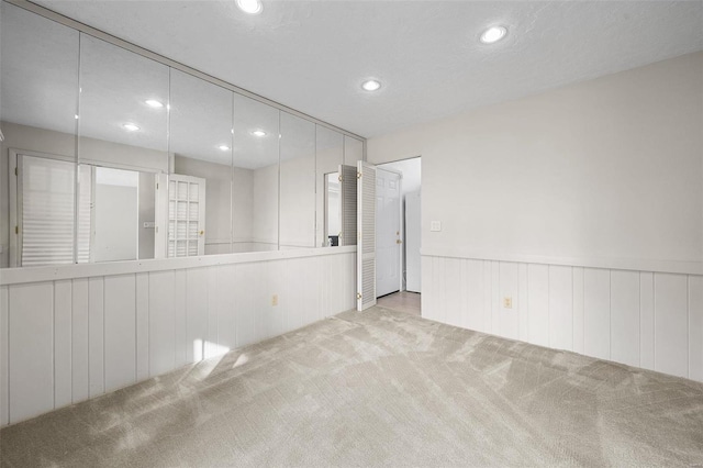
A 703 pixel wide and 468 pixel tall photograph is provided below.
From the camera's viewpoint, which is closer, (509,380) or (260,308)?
(509,380)

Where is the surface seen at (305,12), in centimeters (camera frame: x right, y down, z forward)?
(-28, -136, 173)

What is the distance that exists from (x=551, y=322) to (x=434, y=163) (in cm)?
207

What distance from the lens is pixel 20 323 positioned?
5.41ft

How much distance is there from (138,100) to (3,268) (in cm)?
140

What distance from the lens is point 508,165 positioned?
9.55ft

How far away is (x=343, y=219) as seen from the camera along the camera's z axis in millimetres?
3768

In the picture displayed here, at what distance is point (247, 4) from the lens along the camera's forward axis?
5.44 ft

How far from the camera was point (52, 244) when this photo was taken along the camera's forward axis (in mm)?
1758

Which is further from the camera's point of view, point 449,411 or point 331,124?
point 331,124

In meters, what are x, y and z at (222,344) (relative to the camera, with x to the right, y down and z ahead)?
(-1.17, 1.00, 2.55)

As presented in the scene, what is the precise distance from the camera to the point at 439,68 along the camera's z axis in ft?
7.56

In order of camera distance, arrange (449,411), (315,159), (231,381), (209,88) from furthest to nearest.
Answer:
(315,159) > (209,88) > (231,381) > (449,411)

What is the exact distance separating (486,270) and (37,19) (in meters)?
4.01

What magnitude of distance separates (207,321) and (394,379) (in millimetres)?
1649

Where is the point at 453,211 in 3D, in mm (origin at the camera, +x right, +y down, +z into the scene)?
(1189, -263, 3303)

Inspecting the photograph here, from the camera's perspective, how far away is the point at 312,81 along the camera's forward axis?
8.31ft

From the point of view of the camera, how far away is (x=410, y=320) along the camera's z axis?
3455 millimetres

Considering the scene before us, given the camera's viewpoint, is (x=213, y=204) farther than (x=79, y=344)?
Yes

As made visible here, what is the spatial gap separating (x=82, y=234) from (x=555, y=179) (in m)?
3.81

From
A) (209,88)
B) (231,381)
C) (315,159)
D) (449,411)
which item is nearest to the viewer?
(449,411)

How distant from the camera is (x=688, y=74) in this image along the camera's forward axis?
2.10 metres

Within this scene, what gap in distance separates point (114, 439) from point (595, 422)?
2691 millimetres
